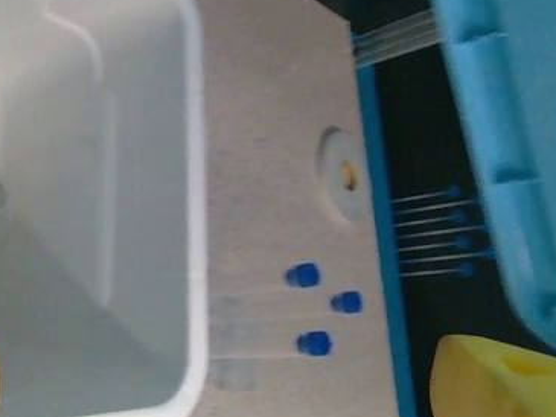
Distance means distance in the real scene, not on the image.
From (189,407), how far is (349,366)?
1.612ft

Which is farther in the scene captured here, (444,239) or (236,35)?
(444,239)

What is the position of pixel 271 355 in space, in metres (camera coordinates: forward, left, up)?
(0.614, 0.008, -0.145)

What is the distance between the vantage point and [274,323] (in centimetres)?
62.8

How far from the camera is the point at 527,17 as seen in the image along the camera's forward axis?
0.290 meters

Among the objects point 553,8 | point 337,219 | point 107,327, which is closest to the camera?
point 553,8

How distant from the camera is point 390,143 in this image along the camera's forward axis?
0.945 m

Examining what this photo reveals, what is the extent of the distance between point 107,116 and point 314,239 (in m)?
0.421

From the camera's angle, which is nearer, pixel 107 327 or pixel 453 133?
pixel 107 327

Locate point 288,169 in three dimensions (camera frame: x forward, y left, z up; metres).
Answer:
(0.697, -0.011, 0.046)

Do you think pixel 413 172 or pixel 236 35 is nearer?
pixel 236 35

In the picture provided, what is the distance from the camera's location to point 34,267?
34.6cm

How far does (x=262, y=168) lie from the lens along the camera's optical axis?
65.5cm

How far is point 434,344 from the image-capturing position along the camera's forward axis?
872mm

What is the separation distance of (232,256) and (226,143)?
0.377 ft

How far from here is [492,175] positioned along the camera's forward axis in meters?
0.314

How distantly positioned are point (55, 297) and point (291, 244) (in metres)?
0.373

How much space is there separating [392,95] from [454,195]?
0.189m

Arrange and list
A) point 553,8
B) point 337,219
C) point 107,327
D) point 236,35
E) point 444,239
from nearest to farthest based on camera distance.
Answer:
point 553,8
point 107,327
point 236,35
point 337,219
point 444,239

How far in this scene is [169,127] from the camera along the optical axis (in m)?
0.306

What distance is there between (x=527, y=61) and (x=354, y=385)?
1.710 feet

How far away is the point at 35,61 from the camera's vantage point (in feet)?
1.186

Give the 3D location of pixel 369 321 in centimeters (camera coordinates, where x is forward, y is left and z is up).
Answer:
(79.7, -11.4, -14.3)
